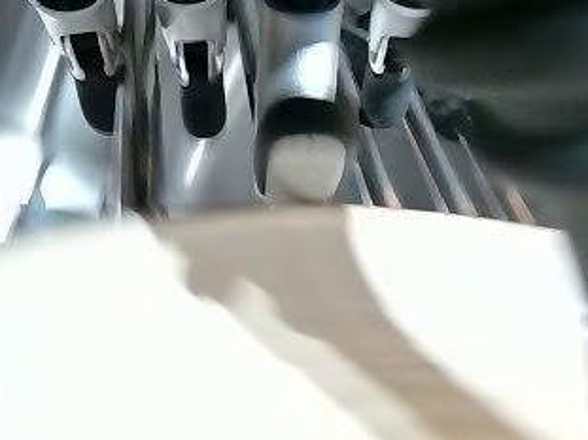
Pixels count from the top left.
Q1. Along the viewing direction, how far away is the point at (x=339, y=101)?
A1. approx. 14.5 cm

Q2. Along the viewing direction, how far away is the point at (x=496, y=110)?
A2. approx. 6.4 cm

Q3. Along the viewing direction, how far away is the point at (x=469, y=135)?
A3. approx. 7.2 cm

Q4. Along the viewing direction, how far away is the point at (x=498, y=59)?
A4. approx. 5.7 cm

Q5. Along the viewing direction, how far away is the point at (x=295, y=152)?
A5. approx. 14.3 cm

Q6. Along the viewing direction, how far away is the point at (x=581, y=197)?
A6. approx. 6.7 cm

